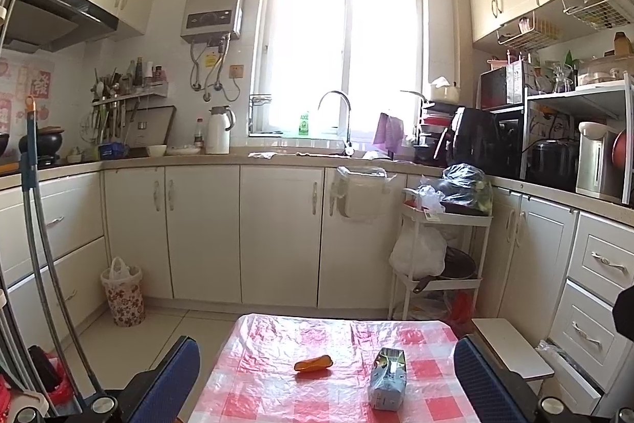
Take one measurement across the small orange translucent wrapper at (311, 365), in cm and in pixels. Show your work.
Actual size: about 7.3 cm
Edge pixels: (294, 369), (333, 360)
Size in the image = sqrt((333 - 294)^2 + (369 - 360)^2) = 40 px
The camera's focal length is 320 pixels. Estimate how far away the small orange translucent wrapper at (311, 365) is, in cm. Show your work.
Distance from the camera = focal length * actual size / size in the image = 320 * 7.3 / 40 = 58.4 cm
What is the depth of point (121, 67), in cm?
151.6
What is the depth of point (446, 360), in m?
0.582
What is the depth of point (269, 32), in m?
1.676
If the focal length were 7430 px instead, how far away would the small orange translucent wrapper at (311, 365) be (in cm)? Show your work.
Distance from the camera = focal length * actual size / size in the image = 7430 * 7.3 / 40 = 1356.0 cm
